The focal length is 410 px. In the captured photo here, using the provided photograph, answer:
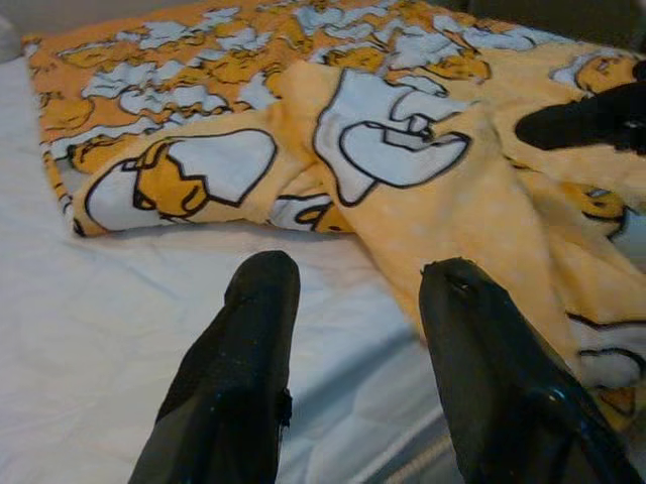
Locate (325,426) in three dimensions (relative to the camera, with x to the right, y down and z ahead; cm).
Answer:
(-0.1, 13.3, 30.0)

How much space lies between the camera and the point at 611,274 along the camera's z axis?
322 millimetres

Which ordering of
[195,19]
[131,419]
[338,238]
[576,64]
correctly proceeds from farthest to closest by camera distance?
[195,19] → [576,64] → [338,238] → [131,419]

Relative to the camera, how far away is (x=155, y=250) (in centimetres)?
41.4

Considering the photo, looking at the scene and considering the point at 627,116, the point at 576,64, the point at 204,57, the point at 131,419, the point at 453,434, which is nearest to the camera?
the point at 453,434

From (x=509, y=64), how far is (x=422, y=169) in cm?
42.8

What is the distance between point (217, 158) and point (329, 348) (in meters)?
0.22

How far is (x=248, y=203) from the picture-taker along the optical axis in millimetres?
387

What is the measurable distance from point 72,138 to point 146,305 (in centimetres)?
37.0

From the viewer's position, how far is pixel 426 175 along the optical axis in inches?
14.18

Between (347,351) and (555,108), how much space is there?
0.725ft

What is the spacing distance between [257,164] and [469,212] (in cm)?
20.8

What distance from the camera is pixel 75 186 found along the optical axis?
49.9 cm

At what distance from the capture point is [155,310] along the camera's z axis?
35.9 centimetres

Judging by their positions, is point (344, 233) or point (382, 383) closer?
point (382, 383)

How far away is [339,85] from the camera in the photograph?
0.48 meters

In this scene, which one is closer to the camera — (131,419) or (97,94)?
(131,419)

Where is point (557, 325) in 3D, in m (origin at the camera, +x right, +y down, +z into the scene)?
(0.172, 0.062, 0.307)

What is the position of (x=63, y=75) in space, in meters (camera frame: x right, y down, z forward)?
(-0.515, -0.328, 0.801)

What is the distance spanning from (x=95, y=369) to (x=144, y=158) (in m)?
0.20

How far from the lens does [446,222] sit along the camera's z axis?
337 millimetres

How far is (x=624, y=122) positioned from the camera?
0.784ft

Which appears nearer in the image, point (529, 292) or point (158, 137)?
point (529, 292)
